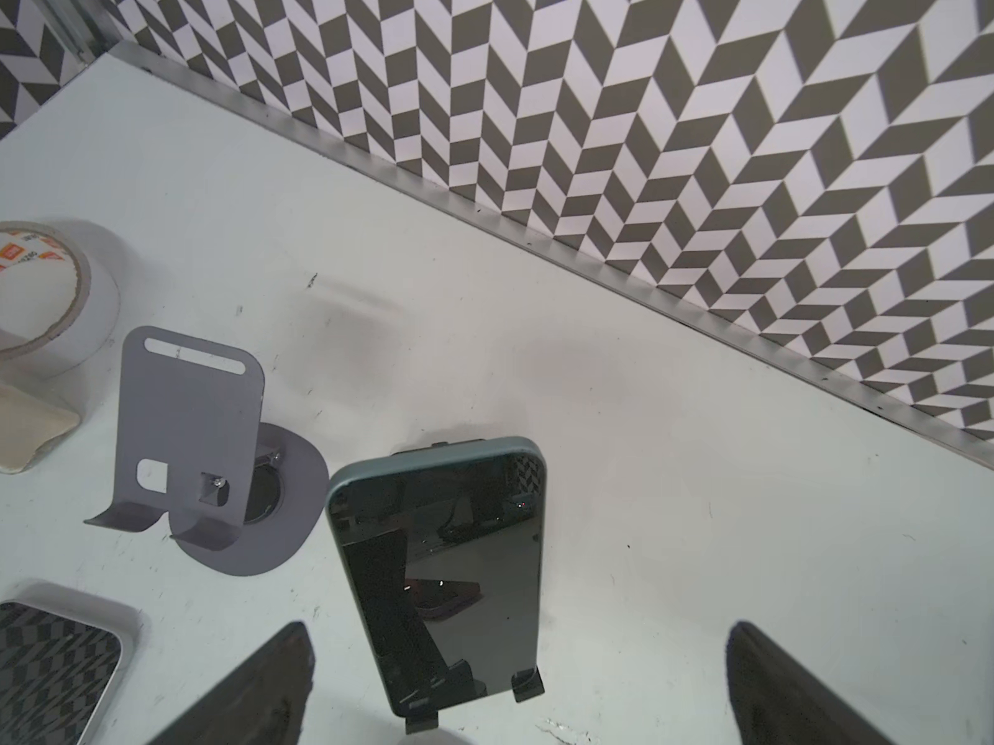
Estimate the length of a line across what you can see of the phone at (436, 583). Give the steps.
True span ≈ 7.2 cm
Opposite edges: (356, 604), (541, 558)
Span in the image = √((541 - 356)² + (604 - 558)²) = 191 px
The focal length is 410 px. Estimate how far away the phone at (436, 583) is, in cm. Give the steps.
Depth = focal length · true span / span in the image = 410 · 7.2 / 191 = 15.5 cm
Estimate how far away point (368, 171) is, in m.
0.365
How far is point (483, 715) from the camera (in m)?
0.242
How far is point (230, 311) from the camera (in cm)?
29.2
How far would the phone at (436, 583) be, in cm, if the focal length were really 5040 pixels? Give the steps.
Depth = focal length · true span / span in the image = 5040 · 7.2 / 191 = 190.0 cm
